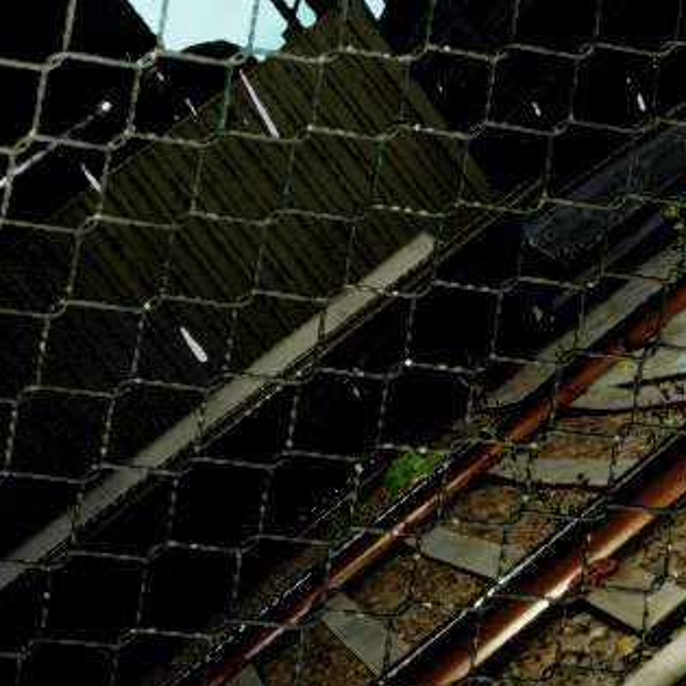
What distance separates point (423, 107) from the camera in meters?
7.97

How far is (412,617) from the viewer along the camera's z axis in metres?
3.82

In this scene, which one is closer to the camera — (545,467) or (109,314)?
(545,467)

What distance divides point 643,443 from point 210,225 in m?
4.64

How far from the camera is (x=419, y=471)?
4.93m

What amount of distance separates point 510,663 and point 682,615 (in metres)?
0.67

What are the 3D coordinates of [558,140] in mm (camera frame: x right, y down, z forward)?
(10244, -9612, 39008)

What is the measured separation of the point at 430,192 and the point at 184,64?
17.0 ft

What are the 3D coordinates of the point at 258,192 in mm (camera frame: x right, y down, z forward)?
(-913, -1489, 7402)

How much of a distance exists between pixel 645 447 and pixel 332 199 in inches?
176

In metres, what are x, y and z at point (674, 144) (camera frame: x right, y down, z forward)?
(8.92, -5.23, 22.41)

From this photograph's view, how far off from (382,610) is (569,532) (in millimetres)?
1586

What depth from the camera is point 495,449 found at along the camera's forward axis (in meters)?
5.23

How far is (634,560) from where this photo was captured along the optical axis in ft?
9.89

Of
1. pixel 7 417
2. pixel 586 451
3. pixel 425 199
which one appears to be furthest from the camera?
pixel 425 199

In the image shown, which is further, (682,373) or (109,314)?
(109,314)

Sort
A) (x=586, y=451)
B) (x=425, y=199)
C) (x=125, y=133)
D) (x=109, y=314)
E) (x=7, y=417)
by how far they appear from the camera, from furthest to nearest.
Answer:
(x=425, y=199)
(x=109, y=314)
(x=7, y=417)
(x=586, y=451)
(x=125, y=133)

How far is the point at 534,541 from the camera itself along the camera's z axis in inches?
151

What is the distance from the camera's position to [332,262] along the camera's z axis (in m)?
7.49

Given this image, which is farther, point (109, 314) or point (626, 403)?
point (109, 314)

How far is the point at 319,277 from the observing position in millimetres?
7411

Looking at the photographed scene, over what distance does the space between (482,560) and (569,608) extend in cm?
91

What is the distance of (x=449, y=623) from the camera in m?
2.83
